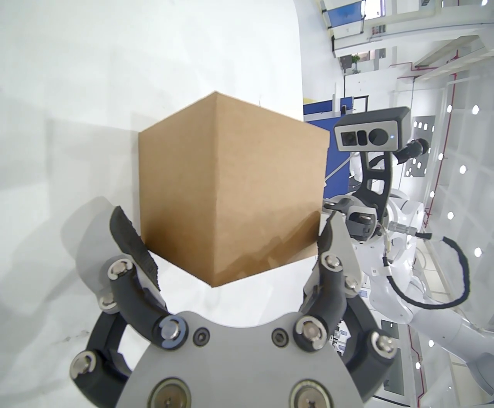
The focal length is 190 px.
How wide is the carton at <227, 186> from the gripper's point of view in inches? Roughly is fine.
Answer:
3
